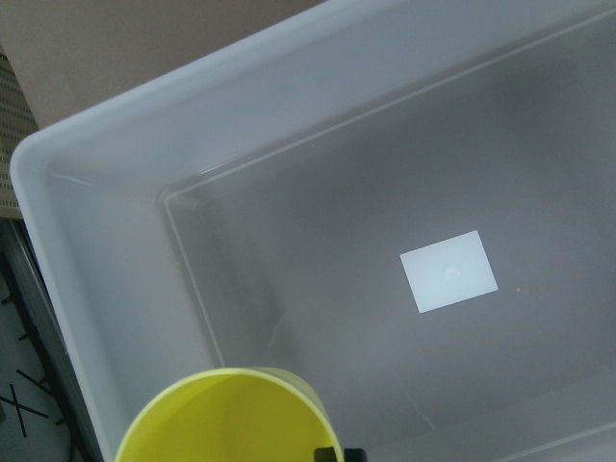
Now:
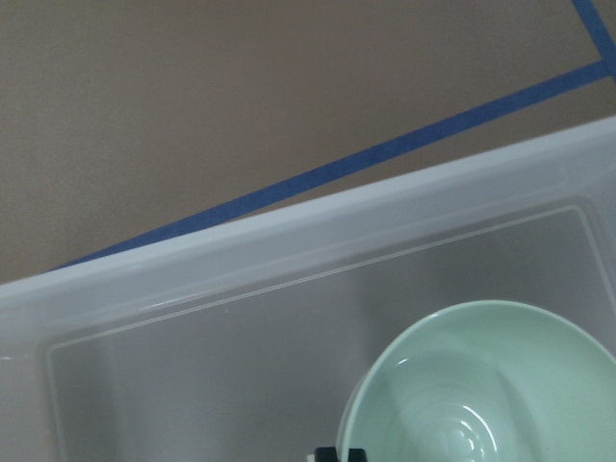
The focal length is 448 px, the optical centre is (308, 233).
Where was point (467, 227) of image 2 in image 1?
[525, 41]
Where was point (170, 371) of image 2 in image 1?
[273, 202]
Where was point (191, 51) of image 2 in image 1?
out of view
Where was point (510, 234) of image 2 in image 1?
[566, 42]
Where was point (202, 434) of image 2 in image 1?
[307, 250]
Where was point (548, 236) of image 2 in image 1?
[602, 39]
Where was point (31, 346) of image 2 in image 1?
[152, 197]
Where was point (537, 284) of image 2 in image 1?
[595, 83]
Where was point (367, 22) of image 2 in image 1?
out of view
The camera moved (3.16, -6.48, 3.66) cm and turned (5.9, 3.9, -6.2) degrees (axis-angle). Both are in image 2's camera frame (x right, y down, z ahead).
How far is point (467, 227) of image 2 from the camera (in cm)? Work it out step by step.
Match in image 1: (525, 41)
Lens distortion: small
Without the rotation = (525, 41) rotated by (-5.9, -3.9, 6.2) degrees = (498, 119)
Parallax in y = 119 - 227 = -108 px
Pixels from centre = 119 - 233 = -114 px
Depth = (focal length · move down - pixels from centre · move ahead) / parallax = (448 · (-6.48) - (-114) · 3.66) / (-108) = (-2903.04 - (-417.24)) / (-108) = -2485.8 / (-108) = 23.0 cm
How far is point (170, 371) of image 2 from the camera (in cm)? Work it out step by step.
Match in image 1: (273, 202)
Lens distortion: small
Without the rotation = (273, 202) rotated by (-5.9, -3.9, 6.2) degrees = (243, 243)
Parallax in y = 243 - 371 = -128 px
Pixels from centre = 243 - 233 = 10 px
Depth = (focal length · move down - pixels from centre · move ahead) / parallax = (448 · (-6.48) - 10 · 3.66) / (-128) = (-2903.04 - 36.6) / (-128) = -2939.64 / (-128) = 23.0 cm
